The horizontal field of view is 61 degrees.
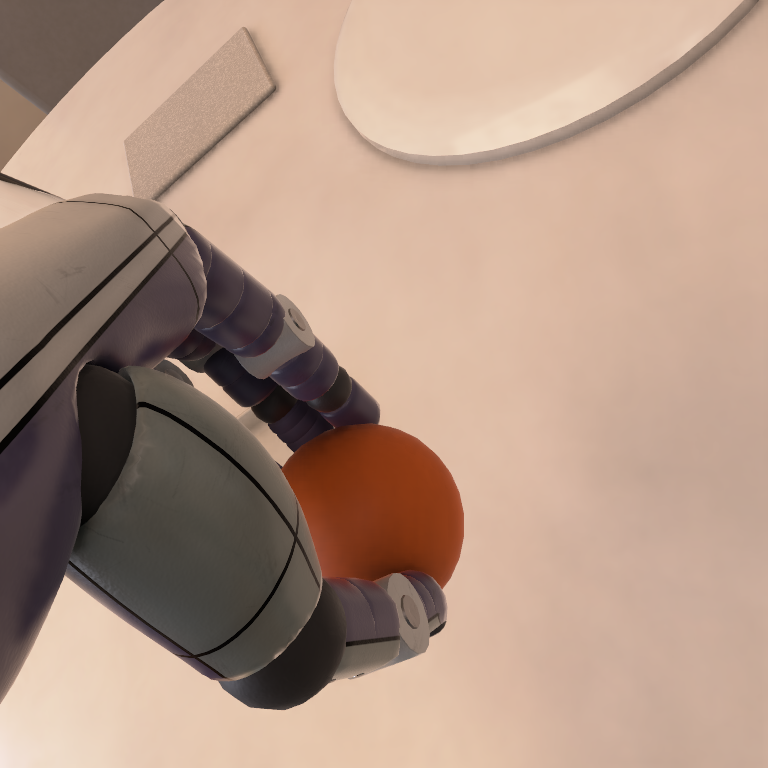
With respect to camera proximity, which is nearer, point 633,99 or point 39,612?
point 39,612

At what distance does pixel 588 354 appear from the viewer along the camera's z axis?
0.324m

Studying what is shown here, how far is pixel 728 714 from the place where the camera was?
239 millimetres

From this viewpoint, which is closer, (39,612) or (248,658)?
(39,612)

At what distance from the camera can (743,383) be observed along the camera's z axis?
28.1 cm

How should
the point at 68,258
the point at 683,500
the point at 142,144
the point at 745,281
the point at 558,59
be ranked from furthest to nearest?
1. the point at 142,144
2. the point at 558,59
3. the point at 745,281
4. the point at 683,500
5. the point at 68,258

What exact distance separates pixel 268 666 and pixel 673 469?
235mm

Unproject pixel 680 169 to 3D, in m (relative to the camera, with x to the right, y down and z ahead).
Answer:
(0.154, -0.111, 0.337)

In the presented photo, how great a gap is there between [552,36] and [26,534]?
0.422 metres

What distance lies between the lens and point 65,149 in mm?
796

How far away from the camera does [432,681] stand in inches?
11.90

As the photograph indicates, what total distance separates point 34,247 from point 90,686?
1.375 feet

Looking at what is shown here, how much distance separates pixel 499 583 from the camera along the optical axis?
303 millimetres

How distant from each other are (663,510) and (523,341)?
0.113 metres

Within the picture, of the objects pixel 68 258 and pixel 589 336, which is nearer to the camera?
pixel 68 258

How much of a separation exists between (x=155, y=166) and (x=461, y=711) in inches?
22.06

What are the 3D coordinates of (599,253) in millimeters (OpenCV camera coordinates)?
(114, -69, 343)

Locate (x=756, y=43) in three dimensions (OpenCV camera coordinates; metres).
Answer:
(0.196, -0.179, 0.342)

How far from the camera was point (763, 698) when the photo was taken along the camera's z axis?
9.28 inches

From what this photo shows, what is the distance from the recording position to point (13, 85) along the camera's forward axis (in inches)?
51.25

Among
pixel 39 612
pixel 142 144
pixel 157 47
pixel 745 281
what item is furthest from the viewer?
pixel 157 47

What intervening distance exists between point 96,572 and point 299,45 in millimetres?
613

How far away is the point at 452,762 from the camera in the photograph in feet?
0.931
